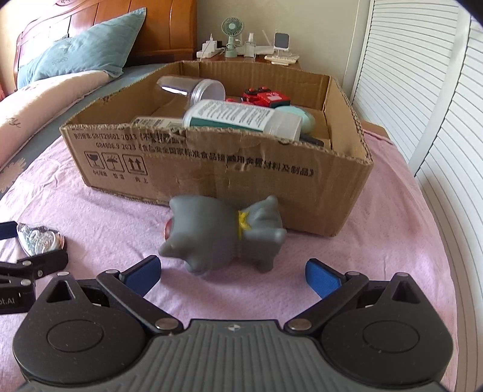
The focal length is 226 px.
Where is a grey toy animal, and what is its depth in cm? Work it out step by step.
Location: (223, 238)
Opposite edges: (165, 235), (286, 236)
Size in the image = sqrt((286 - 165)^2 + (236 - 235)^2) = 121 px
True size: about 7.3 cm
Depth = focal length * true size / size in the image = 226 * 7.3 / 121 = 13.6 cm
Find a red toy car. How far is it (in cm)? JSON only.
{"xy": [266, 96], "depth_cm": 26.5}
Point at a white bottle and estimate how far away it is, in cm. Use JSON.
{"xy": [241, 118], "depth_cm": 14.4}
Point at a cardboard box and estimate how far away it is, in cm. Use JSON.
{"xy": [211, 169], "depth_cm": 14.6}
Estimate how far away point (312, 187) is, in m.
0.134
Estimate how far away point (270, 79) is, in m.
0.307
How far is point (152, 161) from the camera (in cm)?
15.4
